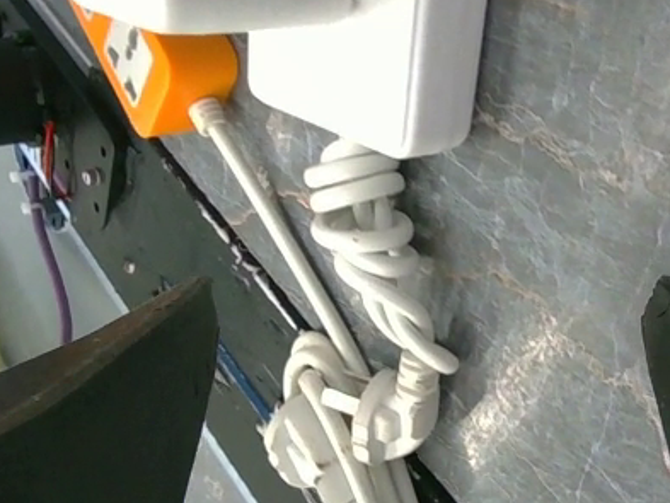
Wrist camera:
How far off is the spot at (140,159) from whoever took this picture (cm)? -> Approximately 40.2 centimeters
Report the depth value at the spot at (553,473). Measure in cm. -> Approximately 23.0 centimeters
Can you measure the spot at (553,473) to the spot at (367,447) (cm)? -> Approximately 6.5 centimeters
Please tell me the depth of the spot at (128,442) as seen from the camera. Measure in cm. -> Approximately 11.2 centimeters
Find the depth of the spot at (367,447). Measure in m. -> Approximately 0.260 meters
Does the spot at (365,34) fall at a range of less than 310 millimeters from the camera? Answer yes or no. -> Yes
